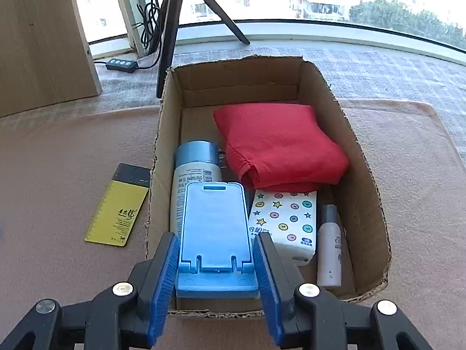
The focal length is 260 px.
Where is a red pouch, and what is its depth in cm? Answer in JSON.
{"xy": [276, 146], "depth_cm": 21.5}
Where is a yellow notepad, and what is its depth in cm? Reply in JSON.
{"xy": [110, 227], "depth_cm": 25.0}
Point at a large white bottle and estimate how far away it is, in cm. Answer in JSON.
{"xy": [196, 157], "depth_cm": 25.0}
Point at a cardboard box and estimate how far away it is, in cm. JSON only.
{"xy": [196, 90], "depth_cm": 31.6}
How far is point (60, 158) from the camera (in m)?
0.316
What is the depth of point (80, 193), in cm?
27.9
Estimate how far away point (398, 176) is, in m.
0.251
